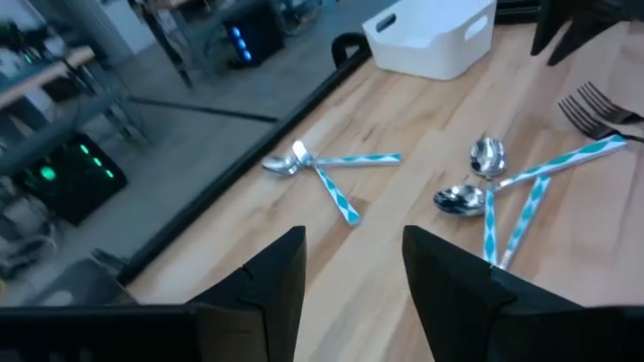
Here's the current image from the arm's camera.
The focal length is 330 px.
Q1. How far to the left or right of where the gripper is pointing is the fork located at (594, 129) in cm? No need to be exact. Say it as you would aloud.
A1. Twenty-nine centimetres right

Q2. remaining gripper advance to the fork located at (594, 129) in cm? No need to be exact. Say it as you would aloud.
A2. Twenty-seven centimetres

